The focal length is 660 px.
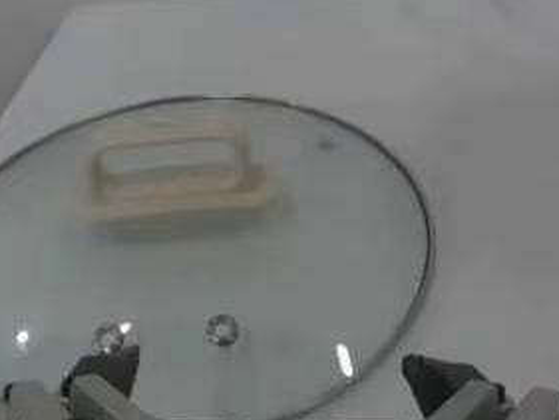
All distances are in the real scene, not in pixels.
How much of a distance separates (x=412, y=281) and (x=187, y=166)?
0.435 feet

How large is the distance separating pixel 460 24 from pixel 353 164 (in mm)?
228

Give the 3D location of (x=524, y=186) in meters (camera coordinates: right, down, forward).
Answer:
(0.143, -0.014, 0.393)

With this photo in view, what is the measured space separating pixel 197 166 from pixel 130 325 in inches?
3.70

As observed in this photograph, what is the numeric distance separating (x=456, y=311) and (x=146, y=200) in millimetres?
166

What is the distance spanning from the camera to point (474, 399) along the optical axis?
0.555ft

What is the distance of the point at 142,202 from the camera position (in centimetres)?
34.1

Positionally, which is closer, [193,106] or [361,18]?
[193,106]

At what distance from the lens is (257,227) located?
1.187 feet

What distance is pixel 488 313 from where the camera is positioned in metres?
0.321

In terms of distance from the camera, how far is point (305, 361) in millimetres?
294

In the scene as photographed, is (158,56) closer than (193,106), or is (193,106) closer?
(193,106)

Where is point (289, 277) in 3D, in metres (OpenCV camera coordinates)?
(0.004, 0.034, 0.332)

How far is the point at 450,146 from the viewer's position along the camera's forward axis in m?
0.426

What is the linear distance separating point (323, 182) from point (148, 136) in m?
0.113

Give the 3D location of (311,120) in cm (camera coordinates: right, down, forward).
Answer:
(2.0, -6.0, 44.1)

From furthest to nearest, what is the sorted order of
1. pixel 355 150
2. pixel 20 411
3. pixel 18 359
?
pixel 355 150 → pixel 18 359 → pixel 20 411

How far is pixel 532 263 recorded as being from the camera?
0.345 m

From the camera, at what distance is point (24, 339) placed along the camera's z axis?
30.7cm

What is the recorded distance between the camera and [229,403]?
10.97 inches

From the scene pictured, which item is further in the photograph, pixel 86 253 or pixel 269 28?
pixel 269 28

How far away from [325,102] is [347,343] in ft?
0.720

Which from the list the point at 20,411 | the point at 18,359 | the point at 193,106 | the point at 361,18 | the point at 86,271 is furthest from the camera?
the point at 361,18
